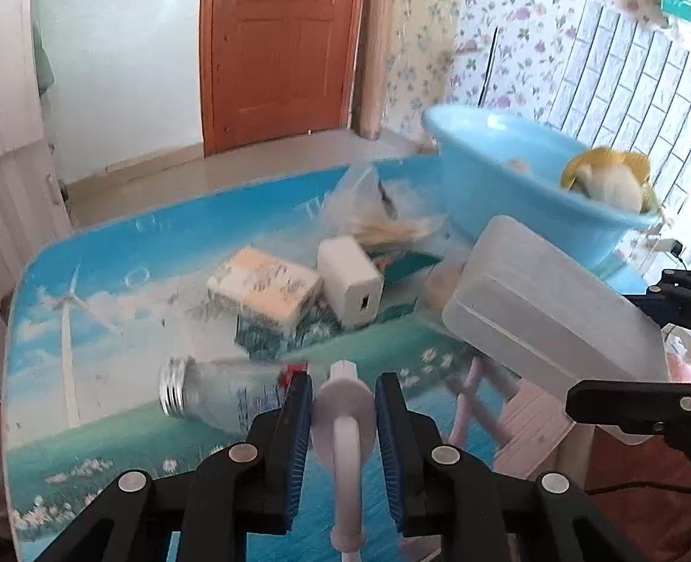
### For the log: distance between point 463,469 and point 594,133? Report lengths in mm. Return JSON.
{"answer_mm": 1454}

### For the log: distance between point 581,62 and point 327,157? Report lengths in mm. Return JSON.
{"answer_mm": 1213}

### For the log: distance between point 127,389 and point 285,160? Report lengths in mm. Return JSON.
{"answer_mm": 1585}

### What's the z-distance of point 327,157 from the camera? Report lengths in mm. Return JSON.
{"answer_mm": 1689}

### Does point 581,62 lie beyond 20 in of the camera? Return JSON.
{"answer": true}

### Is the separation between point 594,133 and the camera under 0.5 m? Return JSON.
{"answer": false}

